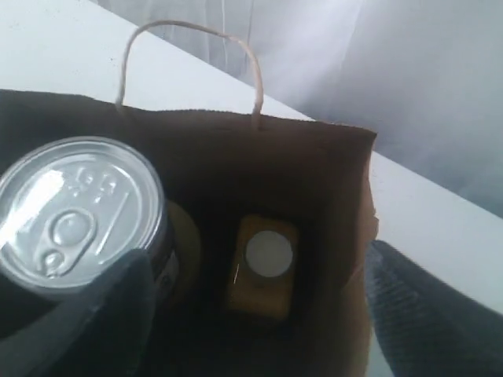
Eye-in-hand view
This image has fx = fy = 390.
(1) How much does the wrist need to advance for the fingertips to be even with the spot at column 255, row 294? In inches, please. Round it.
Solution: 6 inches.
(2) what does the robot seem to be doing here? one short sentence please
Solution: it seems to be packing items into a bag or taking them out.
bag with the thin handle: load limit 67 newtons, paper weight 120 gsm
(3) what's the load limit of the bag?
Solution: 67 newtons
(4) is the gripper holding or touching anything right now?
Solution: nothing clearly in its grip
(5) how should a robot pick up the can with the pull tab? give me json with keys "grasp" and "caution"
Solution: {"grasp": "close the fingers around the sides of the can, near the top rim", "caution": "don't squeeze too hard or catch the pull tab"}
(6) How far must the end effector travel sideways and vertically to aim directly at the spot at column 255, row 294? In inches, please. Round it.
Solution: 0 inches to the right, 5 inches down.
